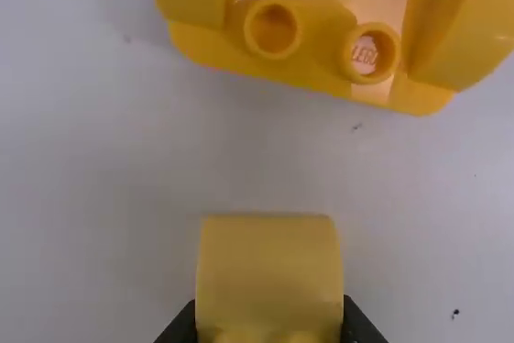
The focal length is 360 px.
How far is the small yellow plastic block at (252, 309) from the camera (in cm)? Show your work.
Actual span ≈ 3.1 cm
Edge pixels: (196, 309), (342, 309)
Span in pixels = 342 - 196 = 146 px
Depth = focal length * actual span / span in pixels = 360 * 3.1 / 146 = 7.6 cm
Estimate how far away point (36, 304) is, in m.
0.099
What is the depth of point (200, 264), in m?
0.077
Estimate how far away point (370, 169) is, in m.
0.088
